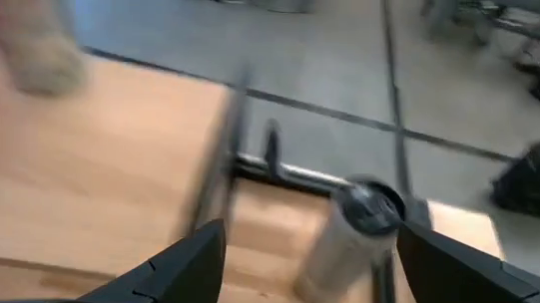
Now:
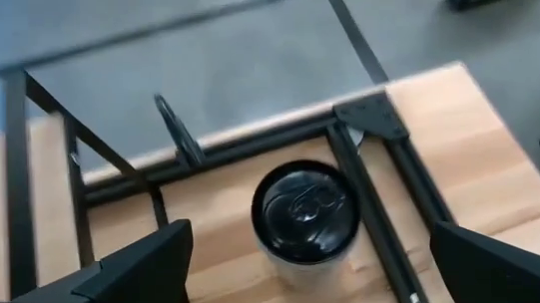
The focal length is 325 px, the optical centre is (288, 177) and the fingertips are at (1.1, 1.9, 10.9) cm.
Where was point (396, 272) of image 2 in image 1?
out of view
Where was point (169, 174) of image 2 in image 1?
[255, 172]
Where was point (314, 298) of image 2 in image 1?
out of view
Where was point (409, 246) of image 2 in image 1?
out of view
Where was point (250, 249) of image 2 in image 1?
[281, 253]
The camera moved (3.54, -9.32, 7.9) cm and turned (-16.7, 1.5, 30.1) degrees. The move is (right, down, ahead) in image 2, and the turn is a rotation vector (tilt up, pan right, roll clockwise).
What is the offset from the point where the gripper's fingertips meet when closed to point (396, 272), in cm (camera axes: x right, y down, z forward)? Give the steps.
Same point in image 1: out of view, so can't triangulate
Depth ≈ 28.4 cm
Right of the camera = (x - centre x) * depth / focal length = (396 - 288) * 28.4 / 325 = 9.4 cm
Down from the camera = (y - centre y) * depth / focal length = (272 - 177) * 28.4 / 325 = 8.3 cm
Offset = (right, down, depth) - fingertips = (9.4, 8.3, 28.4) - (1.1, 1.9, 10.9) = (8.3, 6.4, 17.5) cm
Between the fingers? no
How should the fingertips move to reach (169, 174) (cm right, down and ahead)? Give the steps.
Same point in image 1: (255, 172)
Lens distortion: small
Corrected for the turn = (255, 172) rotated by (16.7, -1.5, -30.1) degrees = (222, 99)
Parallax in y = 99 - 174 = -75 px
Pixels from centre = 99 - 177 = -78 px
Depth = (focal length * move down - pixels from centre * move ahead) / parallax = (325 * (-9.32) - (-78) * 7.9) / (-75) = (-3029 - (-616.2)) / (-75) = -2412.8 / (-75) = 32.2 cm
Right of the camera = (x - centre x) * depth / focal length = (169 - 288) * 32.2 / 325 = -11.8 cm
Down from the camera = (y - centre y) * depth / focal length = (174 - 177) * 32.2 / 325 = -0.3 cm
Offset = (right, down, depth) - fingertips = (-11.8, -0.3, 32.2) - (1.1, 1.9, 10.9) = (-12.9, -2.2, 21.3) cm
Between the fingers? no
